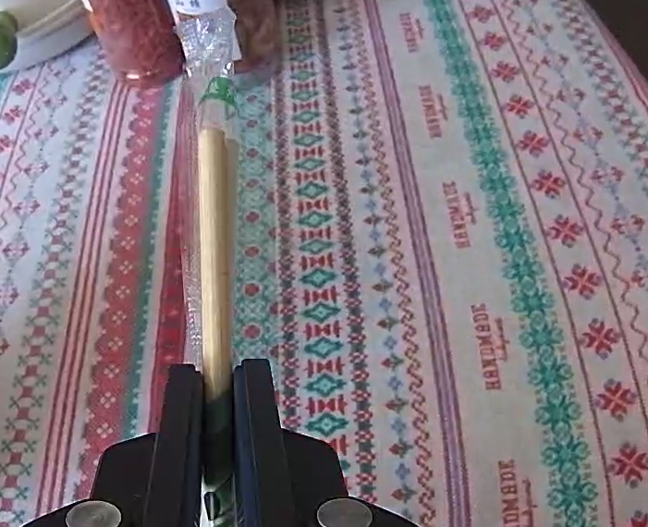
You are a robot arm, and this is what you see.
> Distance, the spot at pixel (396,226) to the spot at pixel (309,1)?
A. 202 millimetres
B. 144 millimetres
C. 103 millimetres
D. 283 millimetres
A
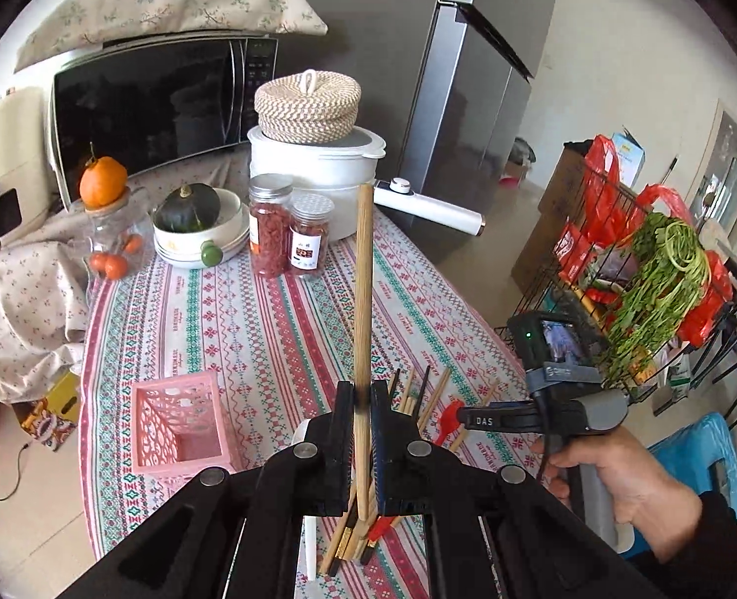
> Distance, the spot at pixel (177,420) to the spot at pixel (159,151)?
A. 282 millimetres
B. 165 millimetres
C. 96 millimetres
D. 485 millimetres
D
